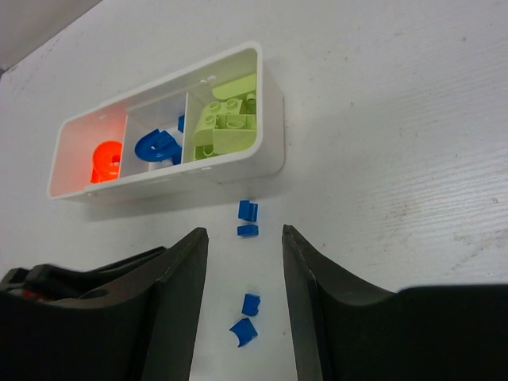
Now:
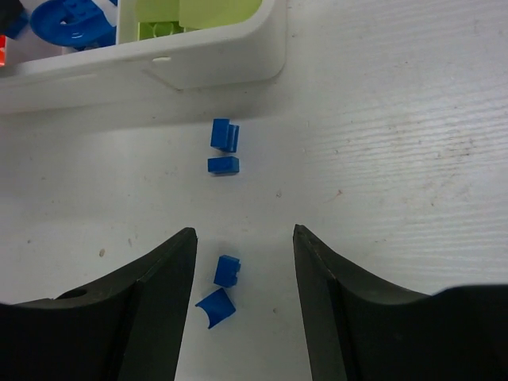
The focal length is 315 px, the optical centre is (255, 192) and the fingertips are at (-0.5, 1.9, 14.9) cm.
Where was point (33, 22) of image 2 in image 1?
[136, 149]
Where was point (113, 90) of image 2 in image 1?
[179, 186]
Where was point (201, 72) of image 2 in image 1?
[230, 173]
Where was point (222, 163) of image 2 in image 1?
[246, 229]
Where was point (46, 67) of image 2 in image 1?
[142, 178]
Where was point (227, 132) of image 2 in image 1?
[248, 208]
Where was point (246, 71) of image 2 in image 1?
[258, 170]
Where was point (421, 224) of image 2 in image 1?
[378, 265]
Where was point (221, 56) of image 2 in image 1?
[239, 165]
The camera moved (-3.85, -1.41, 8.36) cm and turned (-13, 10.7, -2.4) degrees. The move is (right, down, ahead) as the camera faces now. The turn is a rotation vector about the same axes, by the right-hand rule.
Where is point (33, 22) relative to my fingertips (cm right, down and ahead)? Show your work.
Match in image 1: (136, 149)
Lens distortion: small
Without the rotation = (136, 149) rotated by (13, -10.7, 2.4) degrees = (56, 57)
Shift in y = 57 - 22 = 35 px
Pixels from centre = 57 - 192 = -135 px
Depth = (focal length · move down - pixels from centre · move ahead) / shift = (315 · (-1.41) - (-135) · 8.36) / 35 = (-444.15 - (-1128.6)) / 35 = 684.45 / 35 = 19.6 cm
Right of the camera ≈ -14.0 cm
Down from the camera ≈ -10.7 cm
Offset = (right, down, depth) - fingertips = (-14.0, -10.7, 19.6) - (-0.5, 1.9, 14.9) = (-13.5, -12.6, 4.7) cm
Between the fingers? no
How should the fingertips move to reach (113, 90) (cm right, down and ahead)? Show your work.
Match in image 1: (179, 186)
Lens distortion: small, but the parallax is too slight for a reliable depth
Estimated depth ≈ 18.3 cm
Right of the camera = (x - centre x) · depth / focal length = (113 - 255) · 18.3 / 315 = -8.2 cm
Down from the camera = (y - centre y) · depth / focal length = (90 - 192) · 18.3 / 315 = -5.9 cm
Offset = (right, down, depth) - fingertips = (-8.2, -5.9, 18.3) - (-0.5, 1.9, 14.9) = (-7.7, -7.8, 3.4) cm
Between the fingers? no
